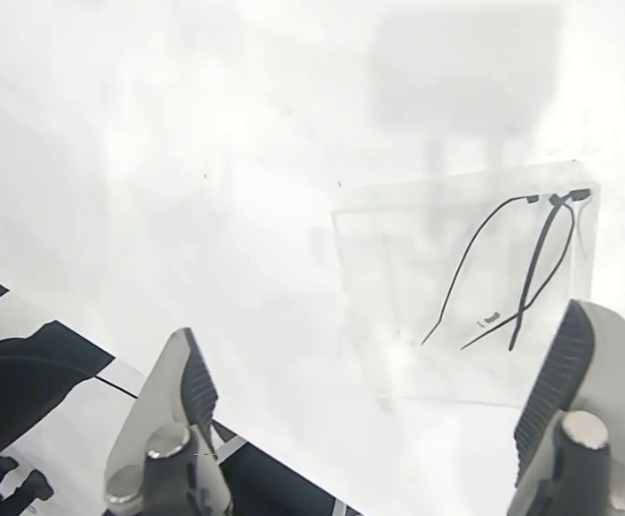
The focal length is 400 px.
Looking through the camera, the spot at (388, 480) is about 26 cm away.
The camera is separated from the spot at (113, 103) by 24 cm.
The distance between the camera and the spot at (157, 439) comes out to 8 cm.
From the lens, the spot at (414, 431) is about 23 cm away.
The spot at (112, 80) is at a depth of 24 cm.
